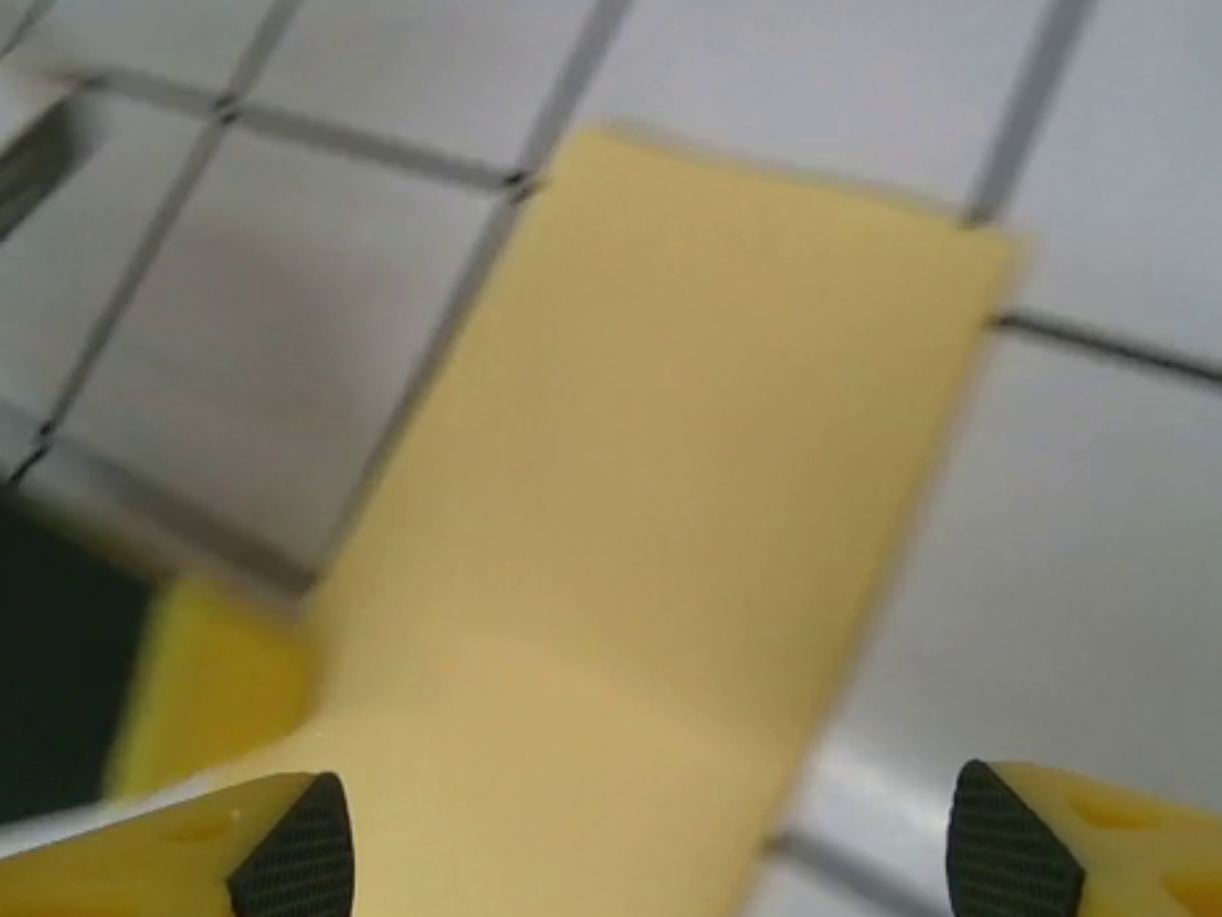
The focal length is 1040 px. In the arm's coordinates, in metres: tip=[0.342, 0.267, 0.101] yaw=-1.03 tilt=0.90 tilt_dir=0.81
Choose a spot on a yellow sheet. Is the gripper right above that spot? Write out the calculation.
Yellow sheet: at (595, 600)
Going straight down, the gripper lands at: (825, 843)
Gap right in the picture: about -0.040 m
Gap up in the picture: about 0.044 m
Picture right, in the arm's axes = (cos(yaw), sin(yaw)) = (cos(-1.03), sin(-1.03)) = (0.515, -0.857)
Picture up, in the arm's axes = (-sin(yaw), cos(yaw)) = (0.857, 0.515)
Move = gap right * picture right + gap up * picture up = -0.040 * (0.515, -0.857) + 0.044 * (0.857, 0.515) = (0.017, 0.057) m
New position = tip + move = (0.342, 0.267) + (0.017, 0.057) = (0.359, 0.324) m
Length of the move = sqrt(0.017^2 + 0.057^2) = 0.059 m
Lined up (within 0.02 m)? 0.059 >= 0.02, so no
